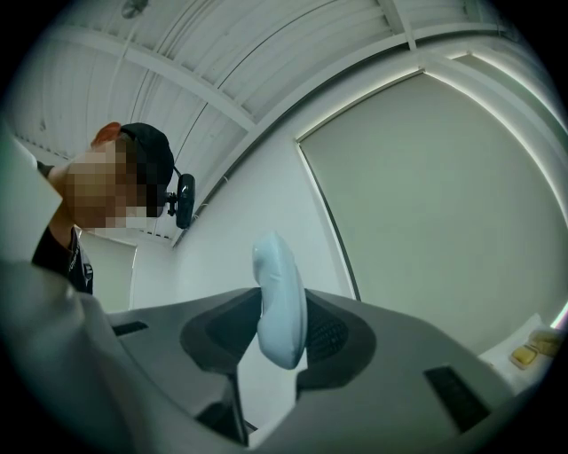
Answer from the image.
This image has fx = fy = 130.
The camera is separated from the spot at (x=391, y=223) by 565 mm.
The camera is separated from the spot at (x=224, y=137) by 1281 mm.
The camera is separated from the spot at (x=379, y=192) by 637 mm.
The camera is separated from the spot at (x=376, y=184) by 654 mm.
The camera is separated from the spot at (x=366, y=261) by 606 mm.
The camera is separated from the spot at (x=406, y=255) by 488 mm.
